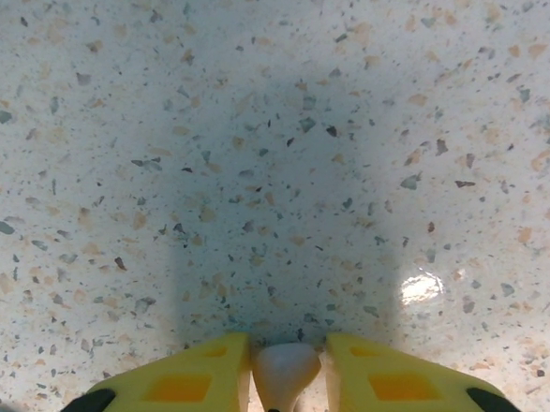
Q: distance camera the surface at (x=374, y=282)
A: 87 mm
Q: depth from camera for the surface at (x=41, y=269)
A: 92 mm
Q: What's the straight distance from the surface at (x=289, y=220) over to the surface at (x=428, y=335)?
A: 45 mm
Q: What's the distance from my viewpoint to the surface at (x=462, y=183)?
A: 81 mm
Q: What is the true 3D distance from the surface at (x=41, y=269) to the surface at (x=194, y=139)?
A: 51 mm
